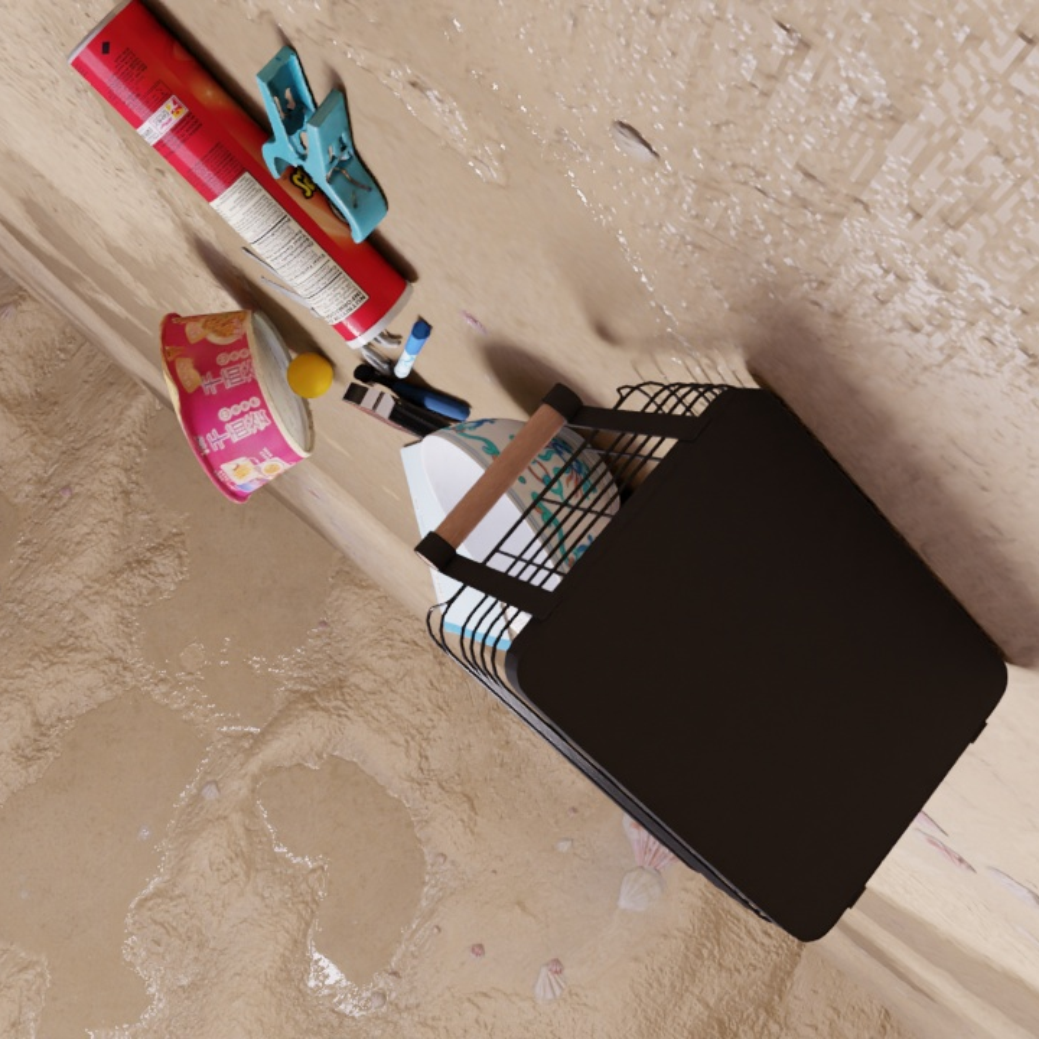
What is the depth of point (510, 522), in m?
0.77
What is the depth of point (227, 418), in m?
1.13
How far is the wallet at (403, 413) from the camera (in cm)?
102.7
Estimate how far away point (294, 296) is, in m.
0.96
